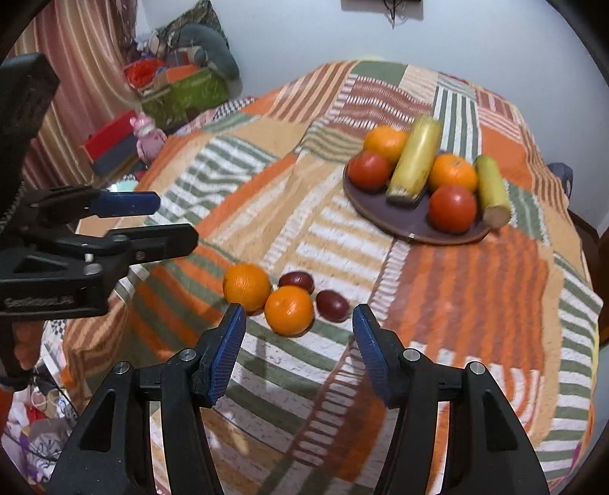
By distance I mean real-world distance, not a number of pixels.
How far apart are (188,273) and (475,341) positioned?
24.9 cm

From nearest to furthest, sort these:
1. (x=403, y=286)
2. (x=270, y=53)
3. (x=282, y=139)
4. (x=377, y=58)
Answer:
(x=403, y=286) < (x=282, y=139) < (x=377, y=58) < (x=270, y=53)

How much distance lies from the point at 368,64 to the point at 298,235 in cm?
50.5

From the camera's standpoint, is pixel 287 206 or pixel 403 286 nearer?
pixel 403 286

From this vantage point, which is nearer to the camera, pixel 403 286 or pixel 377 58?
pixel 403 286

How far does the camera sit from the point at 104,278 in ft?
0.206

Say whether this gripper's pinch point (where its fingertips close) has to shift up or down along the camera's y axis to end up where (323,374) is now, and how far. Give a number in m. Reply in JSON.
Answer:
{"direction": "down", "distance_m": 0.039}

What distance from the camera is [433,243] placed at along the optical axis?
187 mm

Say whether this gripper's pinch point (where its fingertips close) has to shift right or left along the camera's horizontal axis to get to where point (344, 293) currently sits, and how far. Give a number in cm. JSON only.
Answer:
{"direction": "right", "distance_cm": 3.5}

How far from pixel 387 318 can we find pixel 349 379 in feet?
0.178

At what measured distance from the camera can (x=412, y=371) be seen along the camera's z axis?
0.213 feet

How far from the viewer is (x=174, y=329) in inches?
6.24

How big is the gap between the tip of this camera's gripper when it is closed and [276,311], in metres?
0.025

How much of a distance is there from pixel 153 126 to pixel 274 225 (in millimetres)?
835

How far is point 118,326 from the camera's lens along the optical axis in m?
0.173

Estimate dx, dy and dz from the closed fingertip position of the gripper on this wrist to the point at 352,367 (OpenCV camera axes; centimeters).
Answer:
(3.4, 3.8, 0.7)

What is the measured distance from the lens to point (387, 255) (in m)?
0.196

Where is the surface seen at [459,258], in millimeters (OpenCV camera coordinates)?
(143, 6, 171)

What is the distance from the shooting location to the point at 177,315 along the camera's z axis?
6.61 inches

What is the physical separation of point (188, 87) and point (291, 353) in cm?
149.1

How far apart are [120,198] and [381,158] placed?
0.249 metres

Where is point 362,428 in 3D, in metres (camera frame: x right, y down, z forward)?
(0.036, 0.098, 0.100)

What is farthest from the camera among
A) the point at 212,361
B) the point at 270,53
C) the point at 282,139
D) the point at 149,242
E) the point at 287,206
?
the point at 270,53

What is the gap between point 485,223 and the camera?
18.0cm

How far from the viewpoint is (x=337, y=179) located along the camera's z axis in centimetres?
27.2

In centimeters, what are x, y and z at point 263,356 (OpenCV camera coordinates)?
(-2.2, 7.0, 14.6)

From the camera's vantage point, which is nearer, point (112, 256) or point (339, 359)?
point (112, 256)
